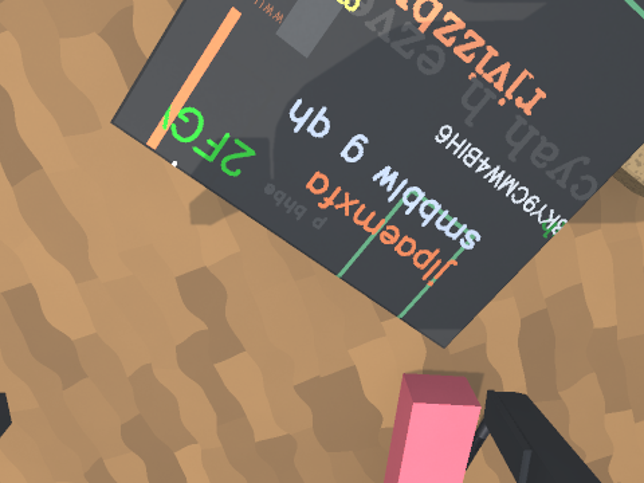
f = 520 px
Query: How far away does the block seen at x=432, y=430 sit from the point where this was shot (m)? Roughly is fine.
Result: Around 0.20 m.
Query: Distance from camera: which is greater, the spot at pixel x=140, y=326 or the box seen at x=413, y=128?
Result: The spot at pixel x=140, y=326.
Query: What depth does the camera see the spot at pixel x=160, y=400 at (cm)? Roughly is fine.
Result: Around 21 cm.
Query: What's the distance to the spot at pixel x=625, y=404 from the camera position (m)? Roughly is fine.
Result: Around 0.22 m.
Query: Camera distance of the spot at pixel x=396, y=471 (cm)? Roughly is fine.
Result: Around 21 cm.
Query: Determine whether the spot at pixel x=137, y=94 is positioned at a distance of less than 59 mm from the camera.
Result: Nope.
